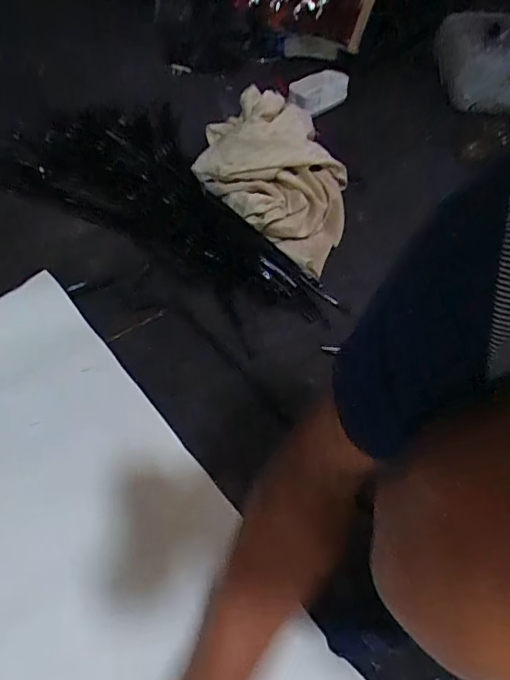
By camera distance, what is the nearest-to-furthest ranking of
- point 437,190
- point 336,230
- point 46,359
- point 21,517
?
point 21,517 < point 46,359 < point 336,230 < point 437,190

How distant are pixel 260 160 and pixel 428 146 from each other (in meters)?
0.371

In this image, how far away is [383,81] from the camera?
105.5cm

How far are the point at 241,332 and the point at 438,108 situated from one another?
697 mm

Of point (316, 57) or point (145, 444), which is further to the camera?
point (316, 57)

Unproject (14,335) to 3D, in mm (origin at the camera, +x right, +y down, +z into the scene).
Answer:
(-287, -5, 604)

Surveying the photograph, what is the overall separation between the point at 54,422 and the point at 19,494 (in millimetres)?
83

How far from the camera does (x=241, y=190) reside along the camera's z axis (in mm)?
771

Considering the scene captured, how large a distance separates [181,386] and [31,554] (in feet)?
0.763

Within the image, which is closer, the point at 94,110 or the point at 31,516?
the point at 31,516

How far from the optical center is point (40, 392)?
0.588 m

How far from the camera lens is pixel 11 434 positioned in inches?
22.03

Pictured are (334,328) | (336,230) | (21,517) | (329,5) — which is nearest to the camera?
(21,517)

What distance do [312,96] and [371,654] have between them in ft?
2.964

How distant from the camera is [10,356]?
59.6cm

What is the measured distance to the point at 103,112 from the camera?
2.789 ft

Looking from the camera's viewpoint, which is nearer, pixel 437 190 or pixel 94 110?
pixel 94 110

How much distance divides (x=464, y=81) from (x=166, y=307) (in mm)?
793

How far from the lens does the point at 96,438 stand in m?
0.571

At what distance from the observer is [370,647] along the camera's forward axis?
1.559ft

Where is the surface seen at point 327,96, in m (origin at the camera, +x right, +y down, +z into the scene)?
(0.141, -0.473, 0.986)

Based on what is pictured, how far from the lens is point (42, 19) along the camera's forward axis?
0.433 m

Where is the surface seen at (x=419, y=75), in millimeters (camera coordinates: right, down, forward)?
(357, -573, 1097)
